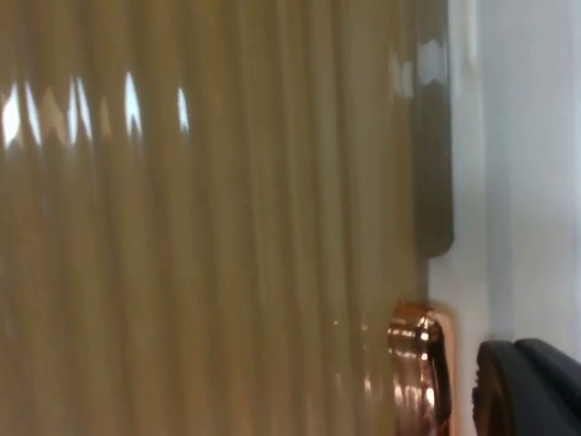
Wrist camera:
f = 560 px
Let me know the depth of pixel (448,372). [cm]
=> 12.5cm.
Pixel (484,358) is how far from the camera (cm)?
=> 13.5cm.
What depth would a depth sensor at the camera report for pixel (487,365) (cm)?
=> 13.1cm.
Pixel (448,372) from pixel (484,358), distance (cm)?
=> 1.5cm.
